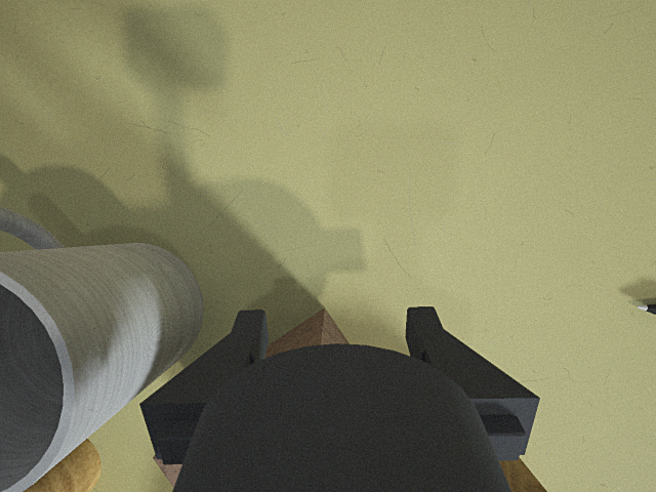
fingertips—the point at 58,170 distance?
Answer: 178 millimetres, roughly.
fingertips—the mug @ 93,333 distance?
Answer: 79 millimetres, roughly.
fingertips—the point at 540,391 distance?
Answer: 141 millimetres, roughly.
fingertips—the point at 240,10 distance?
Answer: 173 millimetres, roughly.
